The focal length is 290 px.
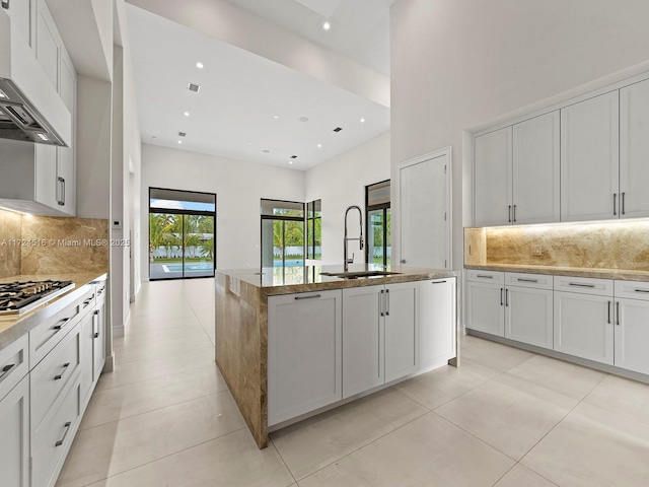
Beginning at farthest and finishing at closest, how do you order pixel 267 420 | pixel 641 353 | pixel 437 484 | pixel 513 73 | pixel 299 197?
1. pixel 299 197
2. pixel 513 73
3. pixel 641 353
4. pixel 267 420
5. pixel 437 484

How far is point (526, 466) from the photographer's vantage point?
1438 mm

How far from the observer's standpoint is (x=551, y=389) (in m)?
2.22

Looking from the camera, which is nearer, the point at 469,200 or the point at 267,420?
the point at 267,420

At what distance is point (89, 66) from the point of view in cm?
242

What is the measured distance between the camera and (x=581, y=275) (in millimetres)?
2604

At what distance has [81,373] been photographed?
1692 mm

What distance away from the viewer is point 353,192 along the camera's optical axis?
8.37 m

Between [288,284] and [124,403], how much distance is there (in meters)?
1.57

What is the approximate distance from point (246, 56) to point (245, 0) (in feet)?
2.36

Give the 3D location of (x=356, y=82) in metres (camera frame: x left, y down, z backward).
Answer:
(-0.62, -3.13, -5.57)

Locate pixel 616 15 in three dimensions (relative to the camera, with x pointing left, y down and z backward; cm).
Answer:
(-249, -195, -244)

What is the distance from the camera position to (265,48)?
457cm

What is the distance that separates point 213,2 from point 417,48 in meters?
3.03

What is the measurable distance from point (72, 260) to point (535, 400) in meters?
3.85

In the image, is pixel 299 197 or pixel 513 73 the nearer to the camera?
pixel 513 73

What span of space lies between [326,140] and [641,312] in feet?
22.9

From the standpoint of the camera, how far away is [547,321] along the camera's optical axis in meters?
2.84

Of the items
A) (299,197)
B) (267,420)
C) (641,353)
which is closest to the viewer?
(267,420)

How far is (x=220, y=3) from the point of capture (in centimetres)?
421

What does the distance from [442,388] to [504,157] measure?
2.68 m

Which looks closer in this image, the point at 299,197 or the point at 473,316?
the point at 473,316

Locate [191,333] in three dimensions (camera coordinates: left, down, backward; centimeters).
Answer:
(168, 113, -359)
